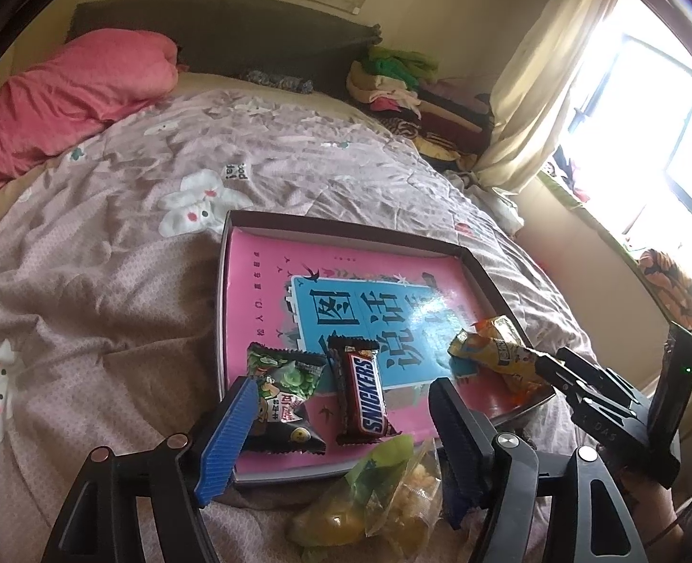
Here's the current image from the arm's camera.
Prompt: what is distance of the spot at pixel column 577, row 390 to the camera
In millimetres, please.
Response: ~164 mm

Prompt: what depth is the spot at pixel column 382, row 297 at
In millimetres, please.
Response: ~282 mm

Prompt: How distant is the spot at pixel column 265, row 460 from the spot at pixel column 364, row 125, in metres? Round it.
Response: ~1.08 m

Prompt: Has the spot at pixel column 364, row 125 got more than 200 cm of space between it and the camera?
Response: no

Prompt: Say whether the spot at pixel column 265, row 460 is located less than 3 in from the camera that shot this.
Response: no

